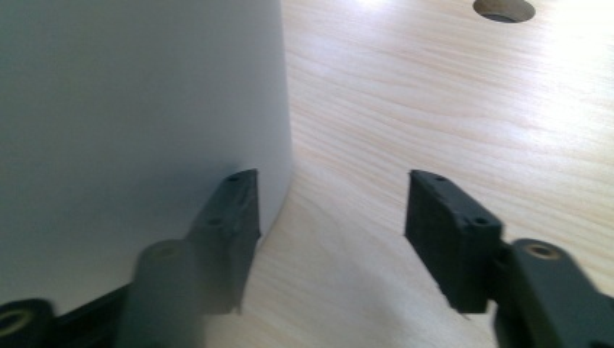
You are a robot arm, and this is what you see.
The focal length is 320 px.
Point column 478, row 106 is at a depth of 20.5 cm.
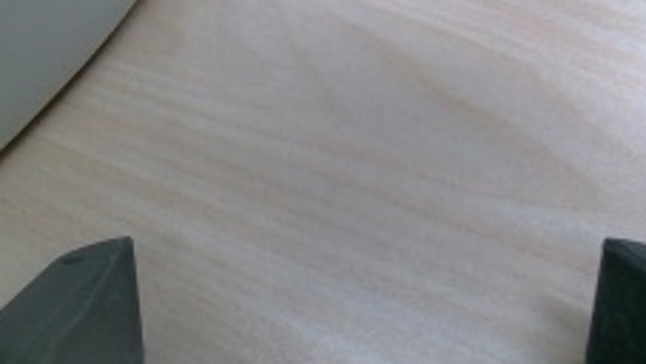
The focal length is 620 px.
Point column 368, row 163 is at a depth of 13.1 cm.
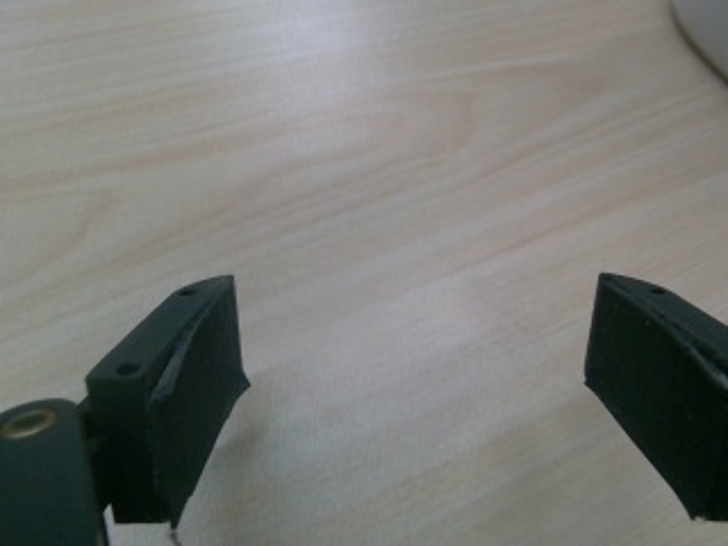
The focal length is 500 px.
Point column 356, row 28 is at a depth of 19.9 cm.
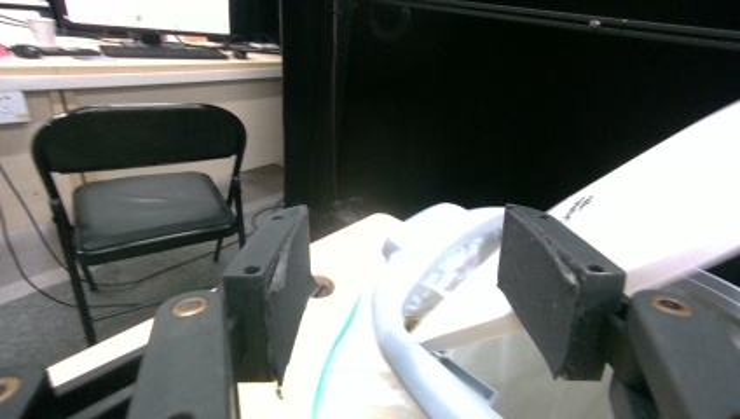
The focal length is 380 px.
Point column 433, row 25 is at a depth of 128.6 cm.
